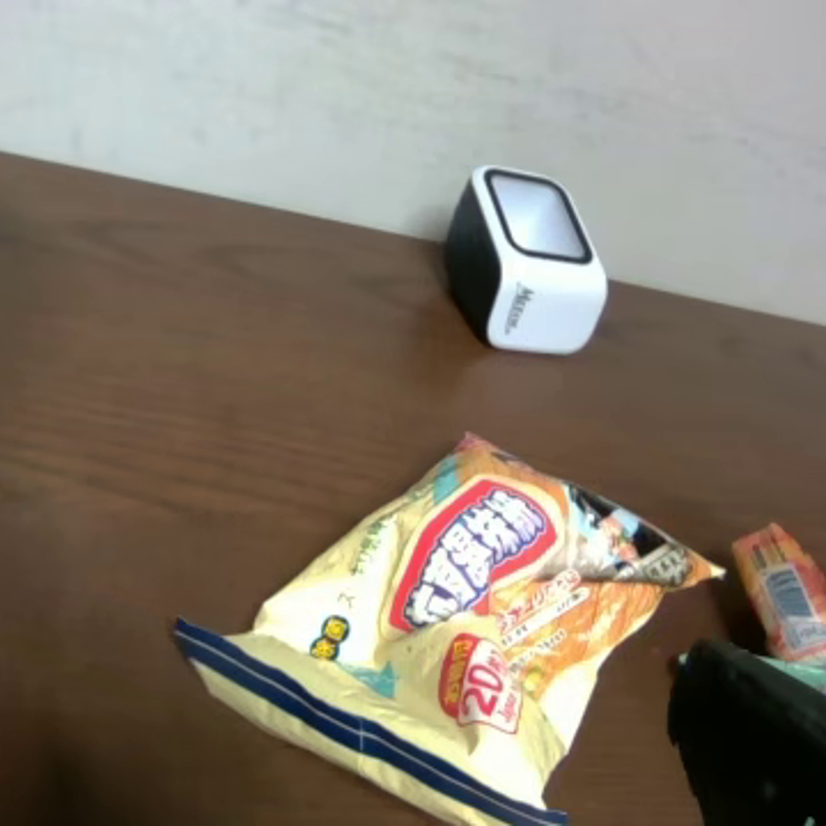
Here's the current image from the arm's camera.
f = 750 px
Give me the fingertip distance to the snack bag @ (416,657). I need it in inches.
Answer: Straight-line range from the fingertips to the snack bag @ (416,657): 6.7 in.
